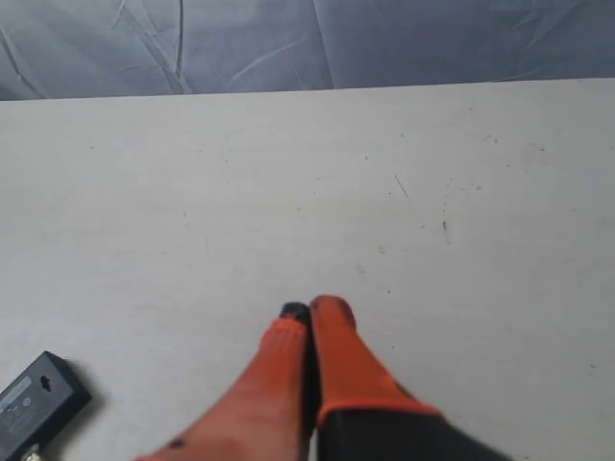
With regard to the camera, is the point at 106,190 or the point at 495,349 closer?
the point at 495,349

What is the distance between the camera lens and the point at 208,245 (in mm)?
455

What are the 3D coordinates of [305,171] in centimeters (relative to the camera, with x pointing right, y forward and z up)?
(-0.1, 48.2, 4.0)

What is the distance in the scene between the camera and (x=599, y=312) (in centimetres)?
34.7

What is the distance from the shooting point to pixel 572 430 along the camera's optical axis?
1.017ft

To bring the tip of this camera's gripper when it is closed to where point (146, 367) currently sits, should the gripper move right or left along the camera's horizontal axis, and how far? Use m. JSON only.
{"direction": "left", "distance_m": 0.135}

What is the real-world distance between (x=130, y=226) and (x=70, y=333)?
116mm

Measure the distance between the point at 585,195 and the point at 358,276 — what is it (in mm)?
201

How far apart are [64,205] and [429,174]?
39.2 cm

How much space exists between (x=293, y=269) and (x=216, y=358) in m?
0.098

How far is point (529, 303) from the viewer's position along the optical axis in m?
0.361

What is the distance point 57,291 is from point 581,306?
457mm

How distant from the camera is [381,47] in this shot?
2.015ft

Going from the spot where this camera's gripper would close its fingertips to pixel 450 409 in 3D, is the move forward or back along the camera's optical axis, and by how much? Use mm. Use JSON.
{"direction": "forward", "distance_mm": 212}

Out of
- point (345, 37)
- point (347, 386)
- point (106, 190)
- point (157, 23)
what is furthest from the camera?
point (157, 23)

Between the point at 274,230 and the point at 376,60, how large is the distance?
1.021 feet

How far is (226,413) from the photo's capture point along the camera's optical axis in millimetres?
71

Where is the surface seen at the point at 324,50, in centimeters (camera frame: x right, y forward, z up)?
(2.4, 64.0, 21.6)

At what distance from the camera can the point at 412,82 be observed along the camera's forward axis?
646 millimetres

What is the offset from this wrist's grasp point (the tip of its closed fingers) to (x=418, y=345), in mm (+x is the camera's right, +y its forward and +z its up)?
(84, 241, -68)

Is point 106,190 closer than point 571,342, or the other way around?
point 571,342

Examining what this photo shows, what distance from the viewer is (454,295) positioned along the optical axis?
1.235 ft

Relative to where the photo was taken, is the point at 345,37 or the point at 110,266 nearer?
the point at 110,266

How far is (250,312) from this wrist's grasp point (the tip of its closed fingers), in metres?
0.295

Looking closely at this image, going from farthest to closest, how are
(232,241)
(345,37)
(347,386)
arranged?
(345,37)
(232,241)
(347,386)

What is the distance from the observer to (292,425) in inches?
2.64

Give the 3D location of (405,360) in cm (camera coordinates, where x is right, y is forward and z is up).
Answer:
(7.4, 35.7, -11.2)
